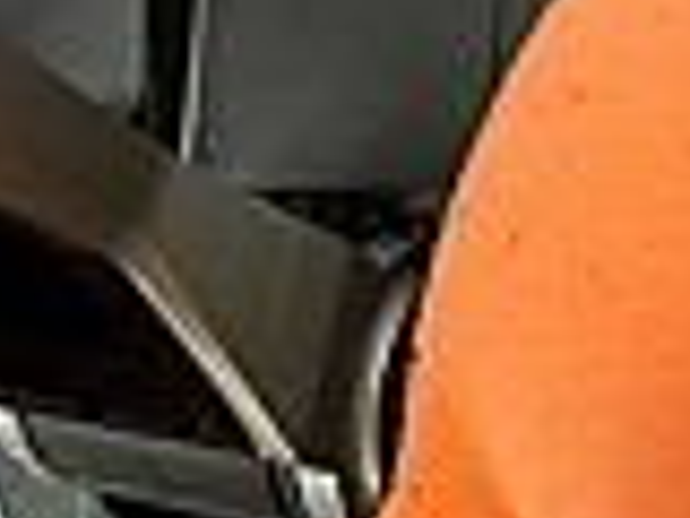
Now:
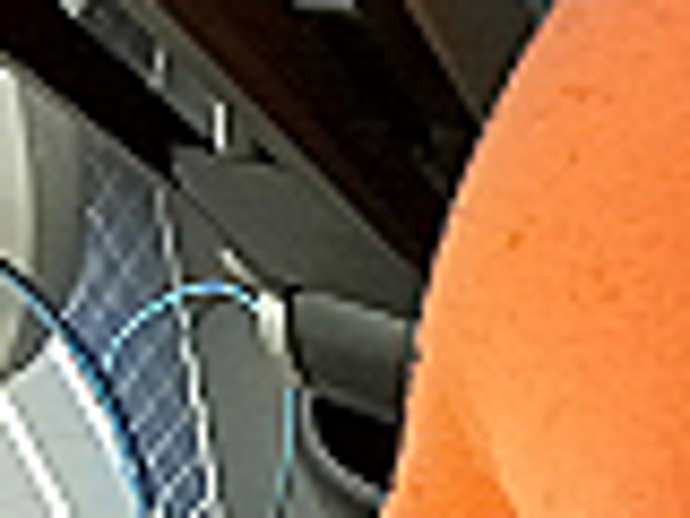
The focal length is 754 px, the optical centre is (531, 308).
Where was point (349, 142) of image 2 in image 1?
out of view
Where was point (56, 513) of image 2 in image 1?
out of view
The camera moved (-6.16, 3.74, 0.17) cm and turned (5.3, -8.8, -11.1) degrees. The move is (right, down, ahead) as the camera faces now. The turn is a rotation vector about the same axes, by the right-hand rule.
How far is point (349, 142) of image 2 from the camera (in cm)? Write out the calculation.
Match in image 1: out of view, so can't triangulate
Depth by eye ≈ 16.8 cm
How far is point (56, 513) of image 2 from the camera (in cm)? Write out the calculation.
Match in image 1: out of view, so can't triangulate
Depth by eye ≈ 102.4 cm
